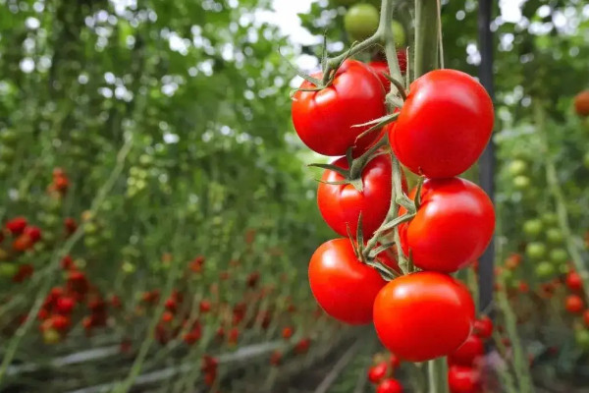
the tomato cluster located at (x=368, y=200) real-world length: 9 inches
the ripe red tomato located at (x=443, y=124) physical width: 3 inches
